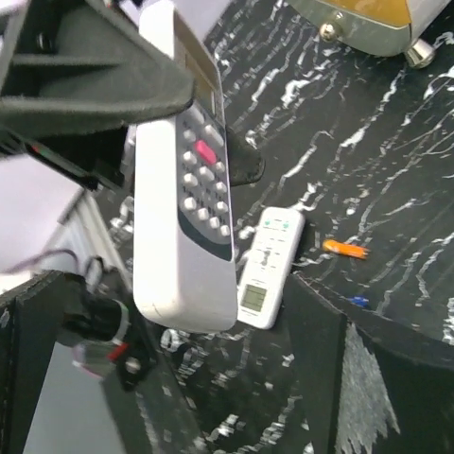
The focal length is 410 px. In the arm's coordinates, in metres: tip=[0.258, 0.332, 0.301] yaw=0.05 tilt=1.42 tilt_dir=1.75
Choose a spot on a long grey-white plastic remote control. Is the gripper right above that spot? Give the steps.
Long grey-white plastic remote control: at (184, 217)
Spot straight below the gripper: (413, 372)
Gap right in the picture ~ 0.021 m (as if seen from straight overhead; perspective puts the point's pixel left of the landing spot)
Gap up in the picture ~ 0.012 m
Picture right, in the arm's axes = (cos(yaw), sin(yaw)) = (cos(0.05), sin(0.05)) = (0.999, 0.050)
Picture up, in the arm's axes = (-sin(yaw), cos(yaw)) = (-0.050, 0.999)
Move = gap right * picture right + gap up * picture up = 0.021 * (0.999, 0.050) + 0.012 * (-0.050, 0.999) = (0.020, 0.013) m
Target = tip + move = (0.258, 0.332) + (0.020, 0.013) = (0.278, 0.345) m
Distance to move = sqrt(0.020**2 + 0.013**2) = 0.024 m
Lined up (within 0.02 m)? 0.024 >= 0.02, so no
